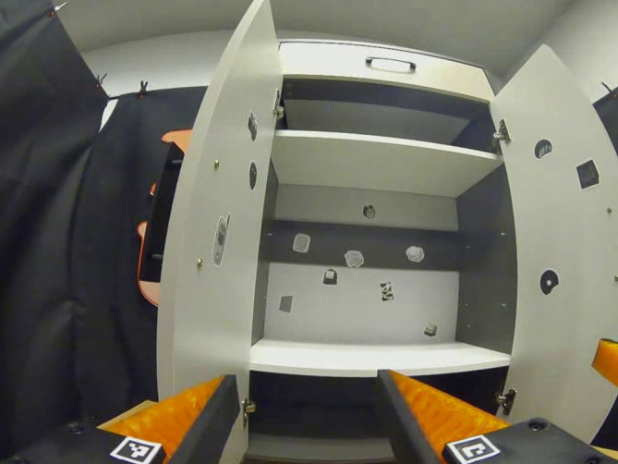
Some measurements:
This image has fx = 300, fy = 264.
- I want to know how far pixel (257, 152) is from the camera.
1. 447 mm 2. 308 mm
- 1.
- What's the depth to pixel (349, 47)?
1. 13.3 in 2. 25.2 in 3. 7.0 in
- 2.
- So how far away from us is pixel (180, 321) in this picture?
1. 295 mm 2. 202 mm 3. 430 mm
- 2.
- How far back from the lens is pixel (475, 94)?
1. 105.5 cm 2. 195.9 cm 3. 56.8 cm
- 3.
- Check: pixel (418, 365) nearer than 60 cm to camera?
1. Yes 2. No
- 1.
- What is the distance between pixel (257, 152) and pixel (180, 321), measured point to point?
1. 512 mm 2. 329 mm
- 2.
